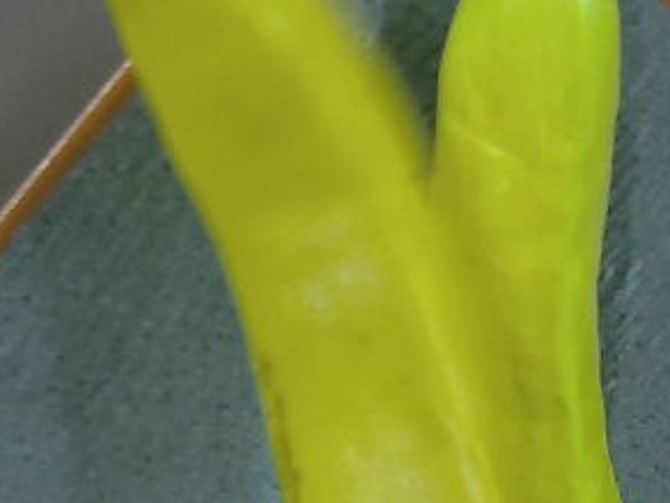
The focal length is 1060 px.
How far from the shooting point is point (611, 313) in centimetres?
22.8

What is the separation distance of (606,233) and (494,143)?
0.047 metres

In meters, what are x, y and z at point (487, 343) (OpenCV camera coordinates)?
(0.028, 0.017, 0.191)

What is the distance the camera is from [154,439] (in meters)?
0.198

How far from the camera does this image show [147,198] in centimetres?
19.8

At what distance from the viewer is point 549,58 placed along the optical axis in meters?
0.194

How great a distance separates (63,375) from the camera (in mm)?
193

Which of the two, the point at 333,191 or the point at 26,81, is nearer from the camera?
the point at 333,191

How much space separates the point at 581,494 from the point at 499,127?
69 mm

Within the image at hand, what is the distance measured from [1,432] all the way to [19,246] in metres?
0.033

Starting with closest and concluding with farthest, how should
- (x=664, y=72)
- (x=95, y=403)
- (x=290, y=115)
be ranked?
1. (x=290, y=115)
2. (x=95, y=403)
3. (x=664, y=72)

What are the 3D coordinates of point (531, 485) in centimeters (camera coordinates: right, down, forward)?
(3.6, 4.3, 19.0)

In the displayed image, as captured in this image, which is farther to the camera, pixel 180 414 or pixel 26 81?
pixel 26 81

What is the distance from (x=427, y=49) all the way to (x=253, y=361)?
0.073 metres

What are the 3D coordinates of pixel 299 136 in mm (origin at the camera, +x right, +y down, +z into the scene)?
(-5, -17, 163)

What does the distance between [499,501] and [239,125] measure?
3.10 inches

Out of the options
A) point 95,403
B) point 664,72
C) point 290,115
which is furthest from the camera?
point 664,72

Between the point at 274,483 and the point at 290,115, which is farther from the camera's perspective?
the point at 274,483

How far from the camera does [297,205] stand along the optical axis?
17.7cm

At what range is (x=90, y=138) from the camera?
0.197 m

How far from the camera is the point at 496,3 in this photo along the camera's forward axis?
0.196 m

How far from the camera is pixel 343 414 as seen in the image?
178 mm

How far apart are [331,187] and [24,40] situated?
0.337 feet
